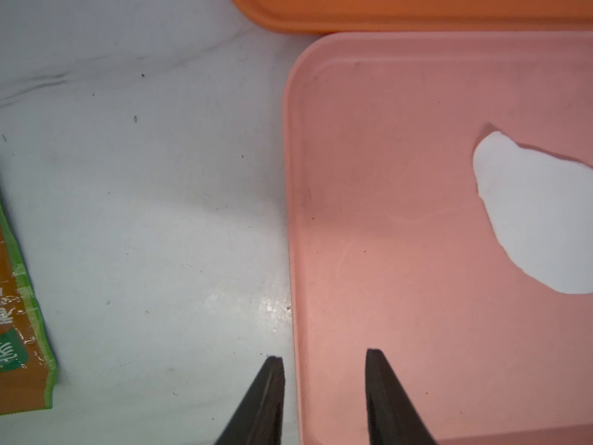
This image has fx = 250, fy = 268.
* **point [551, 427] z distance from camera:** 18.8 centimeters
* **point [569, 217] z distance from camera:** 15.3 centimeters
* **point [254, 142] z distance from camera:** 14.3 centimeters
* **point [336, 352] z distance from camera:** 17.1 centimeters
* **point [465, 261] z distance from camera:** 15.9 centimeters
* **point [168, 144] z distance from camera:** 14.3 centimeters
